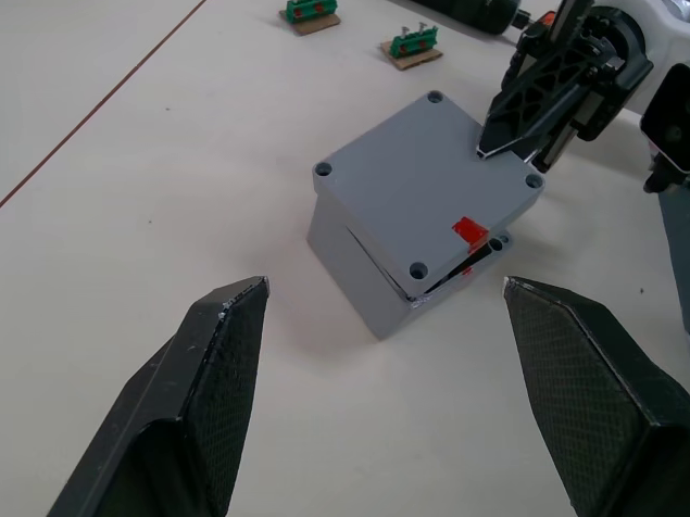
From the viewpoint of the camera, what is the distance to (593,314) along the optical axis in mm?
71

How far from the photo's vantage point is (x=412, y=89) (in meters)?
0.33

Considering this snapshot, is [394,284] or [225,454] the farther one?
[394,284]

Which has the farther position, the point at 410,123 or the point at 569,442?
the point at 410,123

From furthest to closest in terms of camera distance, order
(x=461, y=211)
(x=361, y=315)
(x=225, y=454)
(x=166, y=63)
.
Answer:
(x=166, y=63)
(x=361, y=315)
(x=461, y=211)
(x=225, y=454)

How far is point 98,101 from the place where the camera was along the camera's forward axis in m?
0.25

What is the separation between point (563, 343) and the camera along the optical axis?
0.07m

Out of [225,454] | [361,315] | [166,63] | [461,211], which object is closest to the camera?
[225,454]

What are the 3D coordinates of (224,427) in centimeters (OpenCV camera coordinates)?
(-1.9, 2.7, 6.7)

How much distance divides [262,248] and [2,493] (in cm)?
14.1

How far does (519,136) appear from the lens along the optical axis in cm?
18.5

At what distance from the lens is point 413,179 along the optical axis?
0.18 meters

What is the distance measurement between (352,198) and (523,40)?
4.86 inches

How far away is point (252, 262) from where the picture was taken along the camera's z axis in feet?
0.73

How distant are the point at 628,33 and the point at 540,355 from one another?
7.73 inches

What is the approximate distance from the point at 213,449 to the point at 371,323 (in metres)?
0.15

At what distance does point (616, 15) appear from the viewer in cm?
20.1

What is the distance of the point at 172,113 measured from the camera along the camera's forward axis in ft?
0.85

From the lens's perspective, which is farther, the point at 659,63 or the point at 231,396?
the point at 659,63

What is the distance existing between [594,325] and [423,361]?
0.497ft

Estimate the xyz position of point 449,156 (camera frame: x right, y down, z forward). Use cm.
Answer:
(4.5, -4.4, 18.5)

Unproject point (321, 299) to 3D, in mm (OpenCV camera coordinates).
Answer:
(-12, 21, 220)

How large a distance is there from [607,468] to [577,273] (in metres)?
0.24
